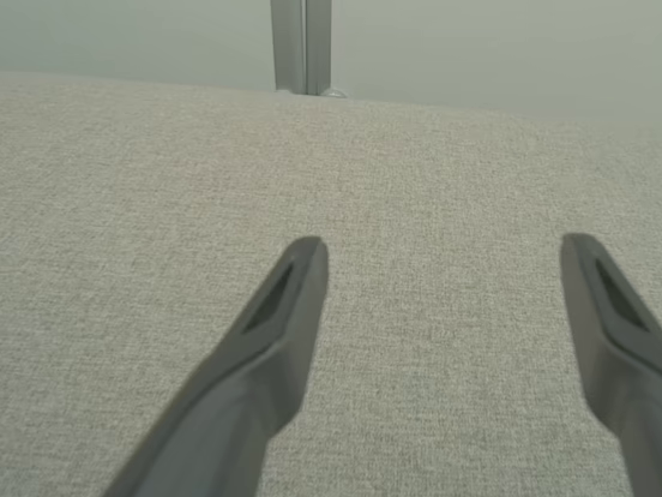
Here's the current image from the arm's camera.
Ranking the spot at (389, 196) and the spot at (95, 27) by depth, the farther comes out as the spot at (95, 27).
The spot at (7, 81) has a depth from the camera of 427 mm.
The z-distance from the camera to the spot at (59, 226) is 284 mm.
Ranking the spot at (34, 154) and the spot at (397, 15) by depth, the farther comes out as the spot at (397, 15).
